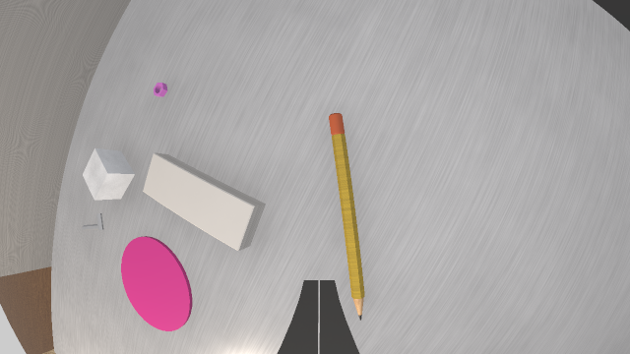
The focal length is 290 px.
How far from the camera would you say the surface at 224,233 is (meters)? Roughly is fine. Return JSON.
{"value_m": 0.20}
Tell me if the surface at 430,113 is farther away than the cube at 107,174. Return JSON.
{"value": false}
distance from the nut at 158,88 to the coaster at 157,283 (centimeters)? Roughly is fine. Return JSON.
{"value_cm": 19}
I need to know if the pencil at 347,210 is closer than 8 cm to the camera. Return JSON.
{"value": false}
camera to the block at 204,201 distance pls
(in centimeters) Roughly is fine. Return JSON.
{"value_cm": 20}
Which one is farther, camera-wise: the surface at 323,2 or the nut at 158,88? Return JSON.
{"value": "nut at 158,88"}
